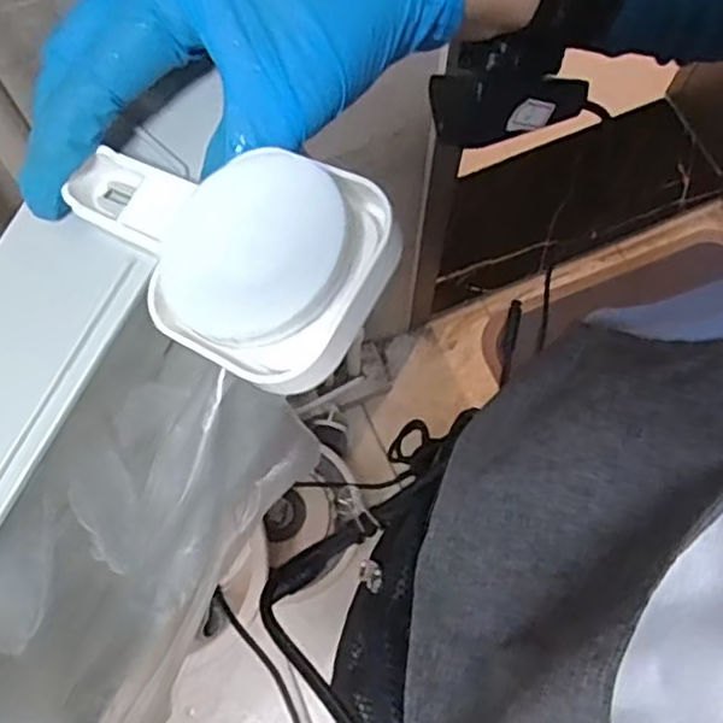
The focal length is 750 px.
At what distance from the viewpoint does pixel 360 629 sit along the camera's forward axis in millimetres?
406

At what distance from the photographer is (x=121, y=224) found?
233 mm

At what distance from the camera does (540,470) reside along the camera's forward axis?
29.9 centimetres

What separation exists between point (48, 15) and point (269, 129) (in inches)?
15.13

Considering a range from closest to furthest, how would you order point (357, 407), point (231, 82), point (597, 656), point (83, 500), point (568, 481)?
point (597, 656)
point (231, 82)
point (83, 500)
point (568, 481)
point (357, 407)

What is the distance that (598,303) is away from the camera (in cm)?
148.7

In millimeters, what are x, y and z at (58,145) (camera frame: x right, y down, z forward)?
(-94, -67, 231)

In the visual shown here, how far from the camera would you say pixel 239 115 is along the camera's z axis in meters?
0.232

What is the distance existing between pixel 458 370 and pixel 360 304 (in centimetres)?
123.9

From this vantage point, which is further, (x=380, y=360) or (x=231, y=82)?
(x=380, y=360)

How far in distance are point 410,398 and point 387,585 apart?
1013mm

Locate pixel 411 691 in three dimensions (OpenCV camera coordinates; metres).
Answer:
(0.023, 0.150, 0.340)

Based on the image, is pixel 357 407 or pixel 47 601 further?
pixel 357 407

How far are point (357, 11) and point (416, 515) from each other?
0.837 feet

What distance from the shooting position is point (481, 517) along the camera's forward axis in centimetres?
32.4

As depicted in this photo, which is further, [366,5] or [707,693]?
[366,5]

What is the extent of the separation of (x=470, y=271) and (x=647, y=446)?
1202 millimetres

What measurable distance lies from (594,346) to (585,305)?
121.0cm

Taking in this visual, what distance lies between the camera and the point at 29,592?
0.221m

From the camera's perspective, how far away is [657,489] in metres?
0.252

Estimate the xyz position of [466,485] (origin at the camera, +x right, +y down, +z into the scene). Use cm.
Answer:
(4.8, 5.7, 34.2)

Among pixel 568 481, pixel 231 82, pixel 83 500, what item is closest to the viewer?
pixel 231 82

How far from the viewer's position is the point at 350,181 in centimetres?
20.7
